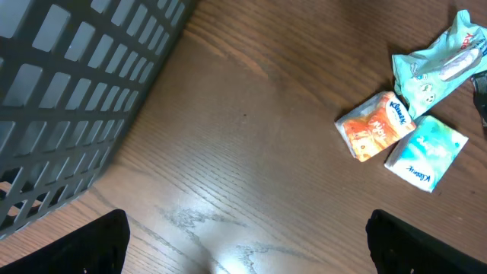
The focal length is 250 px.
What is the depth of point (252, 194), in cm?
31.7
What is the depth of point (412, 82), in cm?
27.1
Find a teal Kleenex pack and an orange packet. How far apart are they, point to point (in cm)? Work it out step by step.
Teal Kleenex pack: at (424, 152), depth ≈ 27.2 cm
Orange packet: at (376, 125), depth ≈ 27.2 cm
Difference across the image ≈ 6.3 cm
Depth difference = 27.2 − 27.2 = 0.0 cm
Distance = √(difference across the image² + depth difference²) = √(6.3² + 0.0²) = 6.3 cm
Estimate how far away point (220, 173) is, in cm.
31.8
